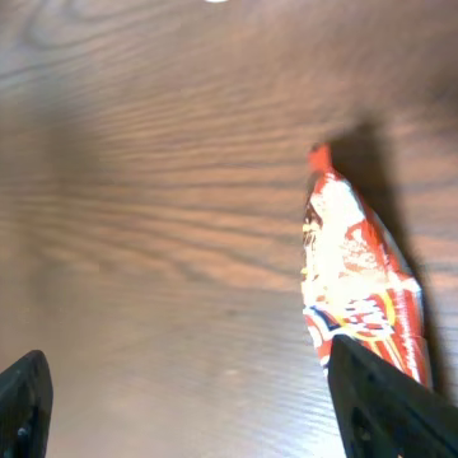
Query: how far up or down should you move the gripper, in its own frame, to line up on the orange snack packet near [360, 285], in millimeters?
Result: 30 mm down.
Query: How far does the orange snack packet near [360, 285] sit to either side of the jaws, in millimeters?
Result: 83 mm to the right.
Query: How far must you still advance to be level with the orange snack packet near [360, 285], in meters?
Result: Approx. 0.09 m.
